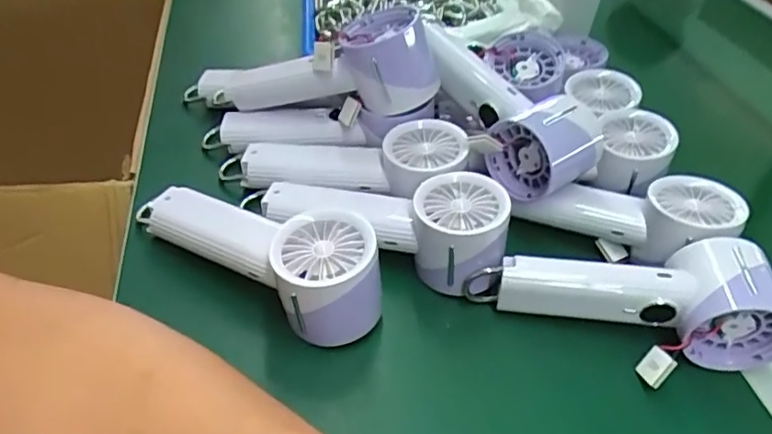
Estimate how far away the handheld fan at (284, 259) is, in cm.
37.6
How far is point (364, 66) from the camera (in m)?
0.413
